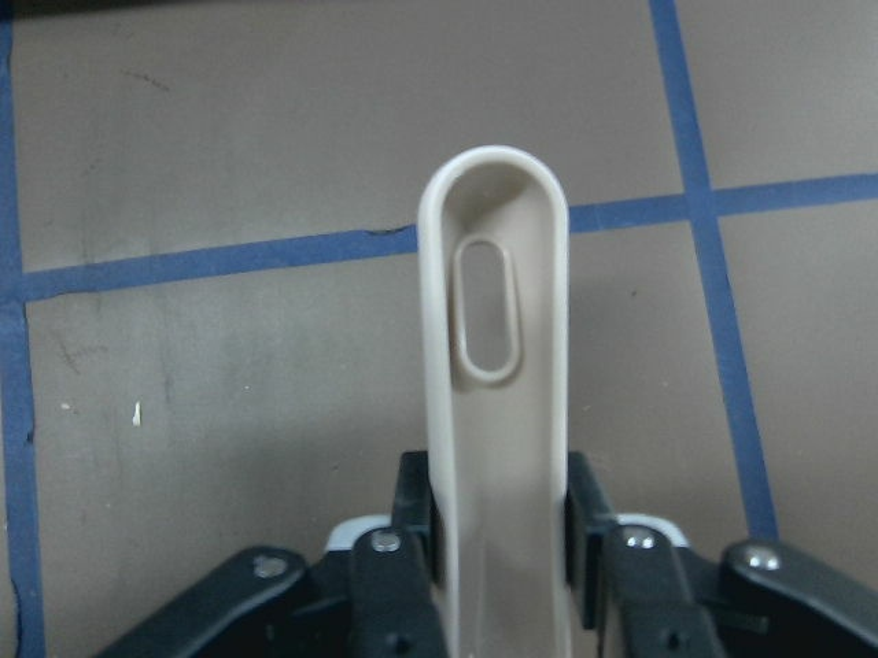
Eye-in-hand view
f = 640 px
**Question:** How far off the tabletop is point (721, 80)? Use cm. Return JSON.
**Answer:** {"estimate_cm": 0}

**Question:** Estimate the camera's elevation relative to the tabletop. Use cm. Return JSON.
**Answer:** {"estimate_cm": 22}

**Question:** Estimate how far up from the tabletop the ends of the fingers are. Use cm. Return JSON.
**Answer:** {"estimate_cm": 5}

